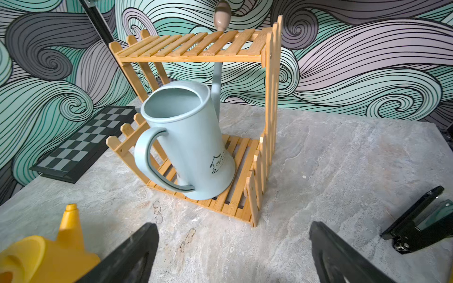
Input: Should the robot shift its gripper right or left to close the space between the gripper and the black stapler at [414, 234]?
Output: right
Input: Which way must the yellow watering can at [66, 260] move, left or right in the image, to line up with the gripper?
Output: right
